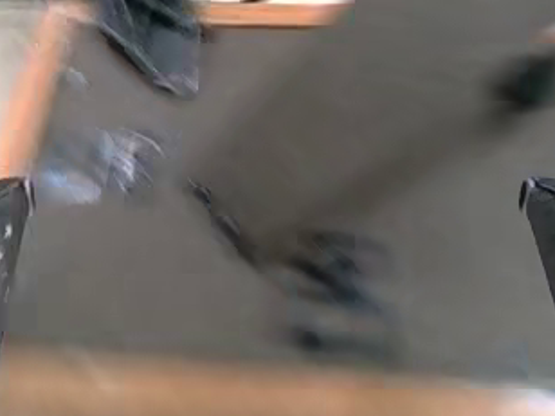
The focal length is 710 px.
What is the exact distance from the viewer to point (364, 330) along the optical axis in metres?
0.19

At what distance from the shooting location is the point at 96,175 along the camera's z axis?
0.727 feet

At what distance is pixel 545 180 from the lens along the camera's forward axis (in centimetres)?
10.3

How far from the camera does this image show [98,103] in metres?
0.24

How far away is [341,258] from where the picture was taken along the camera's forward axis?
19.6cm

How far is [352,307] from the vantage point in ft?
0.62

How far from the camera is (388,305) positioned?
18.9 centimetres

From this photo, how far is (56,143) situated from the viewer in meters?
0.23
